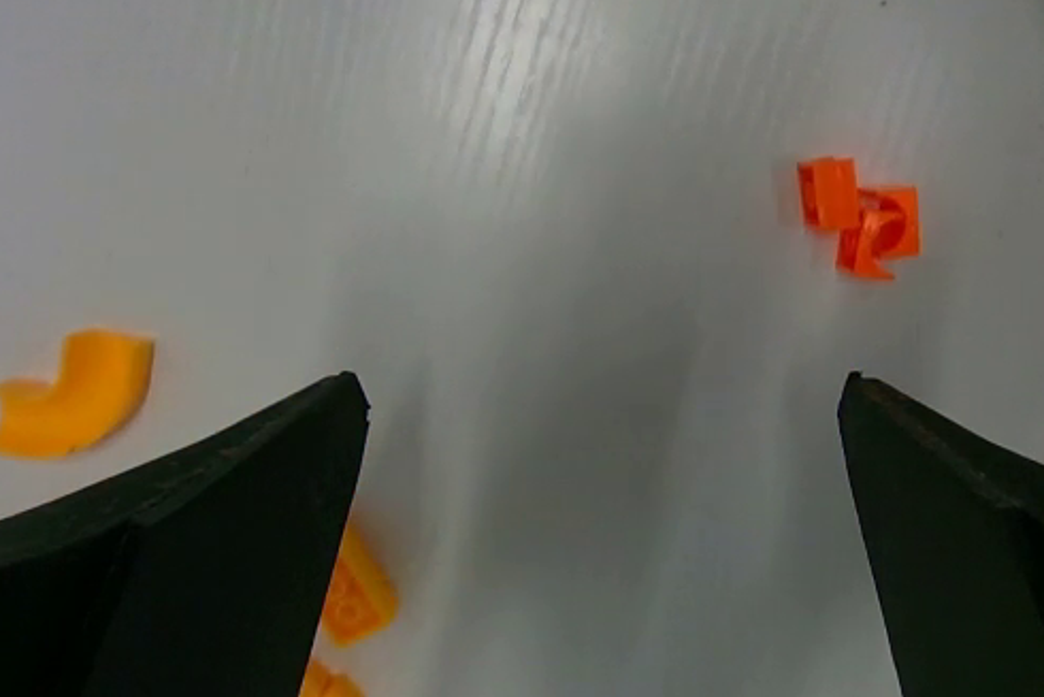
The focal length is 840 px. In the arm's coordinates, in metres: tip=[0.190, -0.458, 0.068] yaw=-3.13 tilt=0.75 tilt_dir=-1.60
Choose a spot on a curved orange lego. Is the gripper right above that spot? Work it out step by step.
Curved orange lego: pixel (47, 418)
Going straight down, the gripper lands at: (600, 337)
Gap right in the image ≈ -0.130 m
Gap up in the image ≈ -0.015 m
Image right, in the arm's axes = (cos(yaw), sin(yaw)) = (cos(-3.13), sin(-3.13)) = (-1.000, -0.012)
Image up, in the arm's axes = (-sin(yaw), cos(yaw)) = (0.012, -1.000)
Move = gap right × image right + gap up × image up = -0.130 × (-1.000, -0.012) + (-0.015) × (0.012, -1.000) = (0.130, 0.017) m
Target = tip + move = (0.190, -0.458) + (0.130, 0.017) = (0.320, -0.441) m
Distance to move = √(0.130² + 0.017²) = 0.131 m
Lined up (within 0.02 m)? 0.131 ≥ 0.02, so no
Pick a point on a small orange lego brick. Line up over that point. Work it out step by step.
Small orange lego brick: pixel (829, 195)
Going straight down, the gripper lands at: (600, 337)
Gap right in the image ≈ 0.052 m
Gap up in the image ≈ 0.034 m
Image right, in the arm's axes = (cos(yaw), sin(yaw)) = (cos(-3.13), sin(-3.13)) = (-1.000, -0.012)
Image up, in the arm's axes = (-sin(yaw), cos(yaw)) = (0.012, -1.000)
Move = gap right × image right + gap up × image up = 0.052 × (-1.000, -0.012) + 0.034 × (0.012, -1.000) = (-0.052, -0.035) m
Target = tip + move = (0.190, -0.458) + (-0.052, -0.035) = (0.138, -0.493) m
Distance to move = √((-0.052)² + (-0.035)²) = 0.063 m
Already lined up (within 0.02 m)? 0.063 ≥ 0.02, so no
